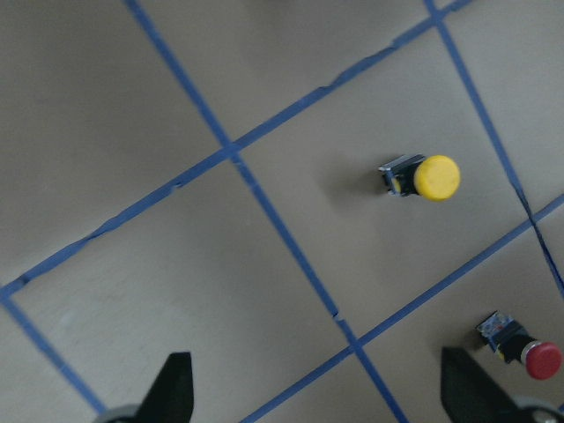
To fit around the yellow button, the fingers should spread 1.5in.
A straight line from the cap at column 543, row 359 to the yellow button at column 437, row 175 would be 8.4in long.
